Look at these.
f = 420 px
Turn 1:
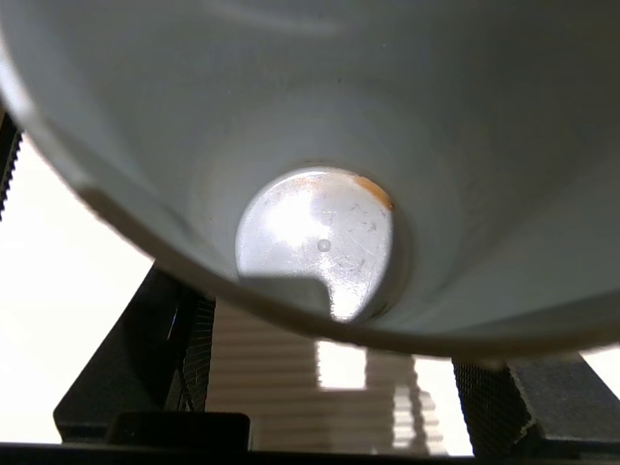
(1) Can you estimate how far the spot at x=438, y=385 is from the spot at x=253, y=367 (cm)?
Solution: About 6.9 cm.
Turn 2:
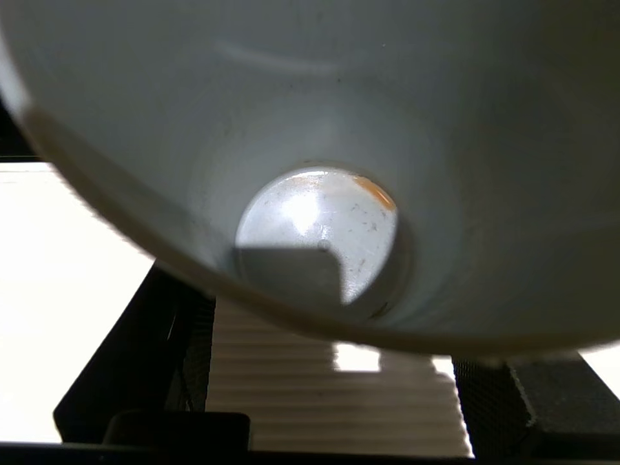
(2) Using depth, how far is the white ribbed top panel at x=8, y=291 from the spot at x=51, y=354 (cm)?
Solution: About 3.1 cm.
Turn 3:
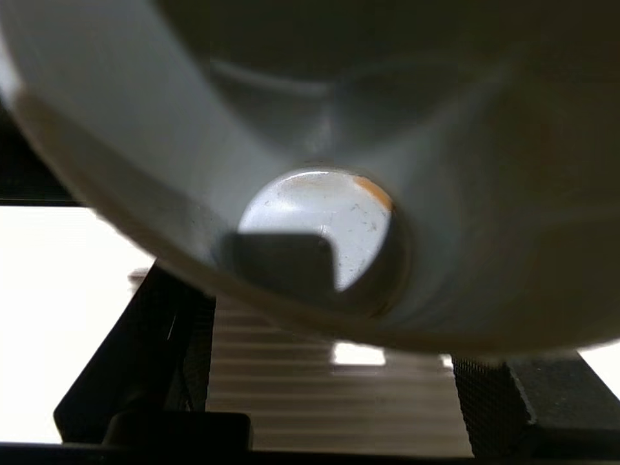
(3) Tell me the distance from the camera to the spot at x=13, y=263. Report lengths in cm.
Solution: About 14.6 cm.
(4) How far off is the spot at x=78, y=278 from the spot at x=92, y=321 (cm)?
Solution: About 1.7 cm.
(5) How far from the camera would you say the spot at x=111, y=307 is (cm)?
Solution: About 14.4 cm.
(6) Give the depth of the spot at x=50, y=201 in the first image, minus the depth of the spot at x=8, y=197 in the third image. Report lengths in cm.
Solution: 2.6 cm.
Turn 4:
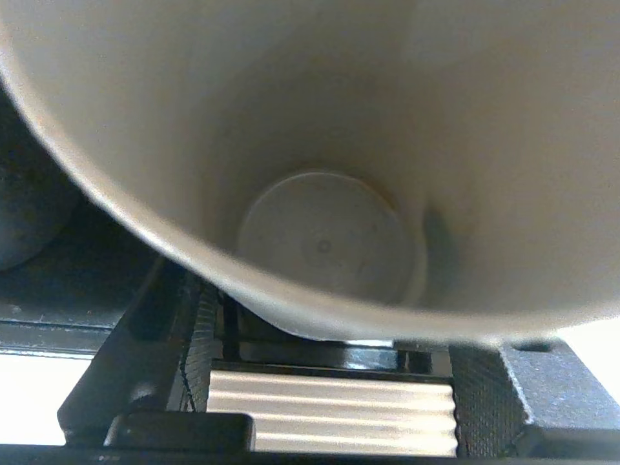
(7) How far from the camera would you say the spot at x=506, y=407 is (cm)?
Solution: About 7.7 cm.
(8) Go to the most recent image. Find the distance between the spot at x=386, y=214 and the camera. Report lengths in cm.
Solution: About 14.2 cm.
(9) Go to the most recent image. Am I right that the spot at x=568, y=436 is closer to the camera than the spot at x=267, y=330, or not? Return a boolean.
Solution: True
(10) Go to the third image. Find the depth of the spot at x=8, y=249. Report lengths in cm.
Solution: About 14.8 cm.
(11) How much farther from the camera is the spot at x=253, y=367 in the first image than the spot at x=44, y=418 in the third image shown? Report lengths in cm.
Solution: 3.1 cm.
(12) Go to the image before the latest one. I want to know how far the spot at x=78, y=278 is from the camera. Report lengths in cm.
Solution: About 14.6 cm.
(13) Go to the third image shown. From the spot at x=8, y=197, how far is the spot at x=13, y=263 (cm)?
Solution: About 2.6 cm.
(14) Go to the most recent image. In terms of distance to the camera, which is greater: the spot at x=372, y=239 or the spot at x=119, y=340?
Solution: The spot at x=372, y=239.
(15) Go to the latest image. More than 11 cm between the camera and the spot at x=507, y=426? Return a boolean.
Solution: False
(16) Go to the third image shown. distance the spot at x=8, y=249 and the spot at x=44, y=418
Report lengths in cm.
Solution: About 6.1 cm.
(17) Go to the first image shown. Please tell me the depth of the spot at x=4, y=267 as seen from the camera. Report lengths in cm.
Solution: About 16.7 cm.
